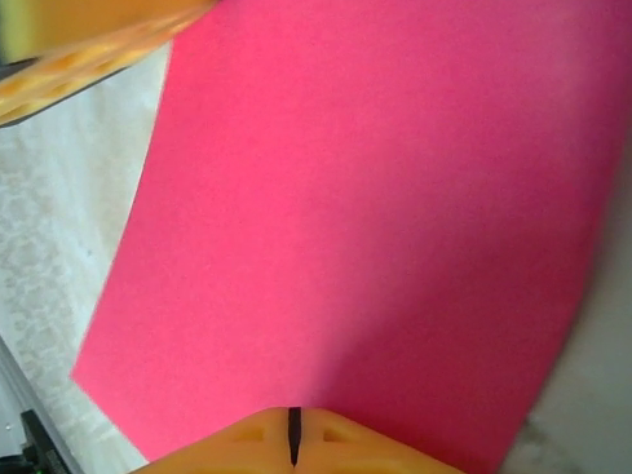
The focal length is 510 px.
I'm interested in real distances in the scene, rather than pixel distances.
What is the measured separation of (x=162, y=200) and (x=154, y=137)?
16mm

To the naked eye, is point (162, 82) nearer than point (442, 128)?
No

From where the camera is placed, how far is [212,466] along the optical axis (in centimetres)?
6.9

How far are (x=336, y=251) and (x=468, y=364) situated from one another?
28mm

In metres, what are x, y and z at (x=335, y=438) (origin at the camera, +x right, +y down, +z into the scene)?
(0.003, 0.032, 0.079)

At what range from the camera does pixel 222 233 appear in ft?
0.366

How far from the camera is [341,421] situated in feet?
0.272

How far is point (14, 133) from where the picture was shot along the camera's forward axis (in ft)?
0.831

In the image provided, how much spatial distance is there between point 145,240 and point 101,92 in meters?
0.050

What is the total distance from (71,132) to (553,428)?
0.586 feet

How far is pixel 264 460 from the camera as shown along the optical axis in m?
0.070

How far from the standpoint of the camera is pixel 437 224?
0.071m

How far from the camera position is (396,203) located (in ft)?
0.247

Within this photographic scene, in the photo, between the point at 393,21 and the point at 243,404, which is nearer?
the point at 393,21

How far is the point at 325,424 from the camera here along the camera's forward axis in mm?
82

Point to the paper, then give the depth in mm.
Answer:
(398,187), 74 mm

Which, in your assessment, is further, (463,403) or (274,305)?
(274,305)

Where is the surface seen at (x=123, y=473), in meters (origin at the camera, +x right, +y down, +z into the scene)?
(-0.094, 0.115, 0.240)
